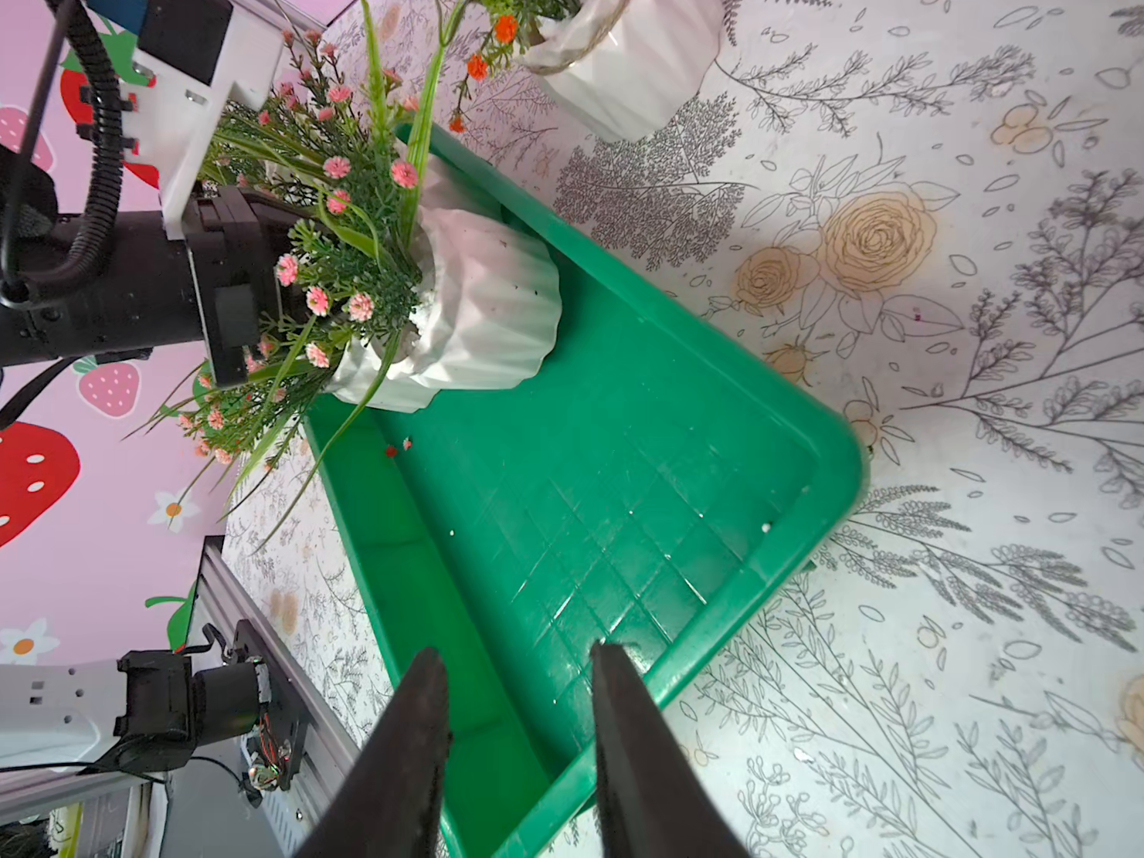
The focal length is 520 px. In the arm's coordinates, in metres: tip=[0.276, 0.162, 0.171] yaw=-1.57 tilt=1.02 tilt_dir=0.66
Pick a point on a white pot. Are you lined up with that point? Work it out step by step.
White pot: pixel (624, 61)
Going straight down, the gripper lands at: (743, 627)
Gap right in the image ≈ -0.032 m
Gap up in the image ≈ 0.232 m
Image right, in the arm's axes = (cos(yaw), sin(yaw)) = (cos(-1.57), sin(-1.57)) = (0.001, -1.000)
Image up, in the arm's axes = (-sin(yaw), cos(yaw)) = (1.000, 0.001)
Move = gap right × image right + gap up × image up = -0.032 × (0.001, -1.000) + 0.232 × (1.000, 0.001) = (0.232, 0.032) m
New position = tip + move = (0.276, 0.162) + (0.232, 0.032) = (0.508, 0.194) m
Distance to move = √(0.232² + 0.032²) = 0.234 m
Lined up (within 0.02 m)? 0.234 ≥ 0.02, so no
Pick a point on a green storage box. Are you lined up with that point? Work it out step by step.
Green storage box: pixel (572, 512)
Going straight down, the gripper lands at: (743, 627)
Gap right in the image ≈ -0.116 m
Gap up in the image ≈ 0.040 m
Image right, in the arm's axes = (cos(yaw), sin(yaw)) = (cos(-1.57), sin(-1.57)) = (0.001, -1.000)
Image up, in the arm's axes = (-sin(yaw), cos(yaw)) = (1.000, 0.001)
Move = gap right × image right + gap up × image up = -0.116 × (0.001, -1.000) + 0.040 × (1.000, 0.001) = (0.040, 0.116) m
New position = tip + move = (0.276, 0.162) + (0.040, 0.116) = (0.316, 0.278) m
Distance to move = √(0.040² + 0.116²) = 0.123 m
Lined up (within 0.02 m)? 0.123 ≥ 0.02, so no
